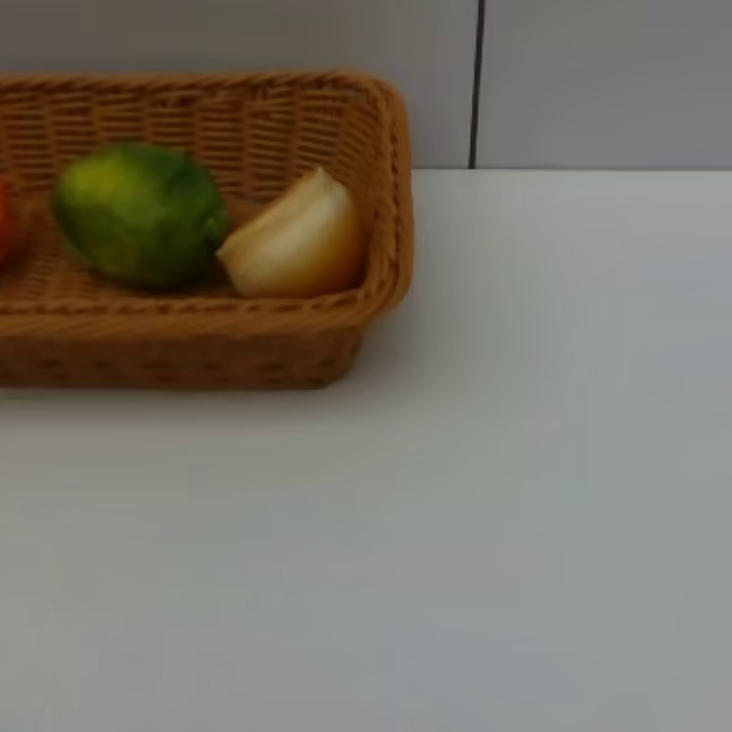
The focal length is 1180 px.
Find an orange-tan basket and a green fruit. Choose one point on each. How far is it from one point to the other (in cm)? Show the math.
Orange-tan basket: pixel (48, 325), depth ~ 48.2 cm
Green fruit: pixel (140, 207), depth ~ 53.4 cm
Gap in the image plane ~ 6.5 cm
Depth gap = 53.4 - 48.2 = 5.2 cm
Distance = sqrt(gap in the image plane**2 + depth gap**2) = sqrt(6.5**2 + 5.2**2) = 8.3 cm
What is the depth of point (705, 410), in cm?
54.0
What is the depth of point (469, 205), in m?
0.662
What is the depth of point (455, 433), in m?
0.531
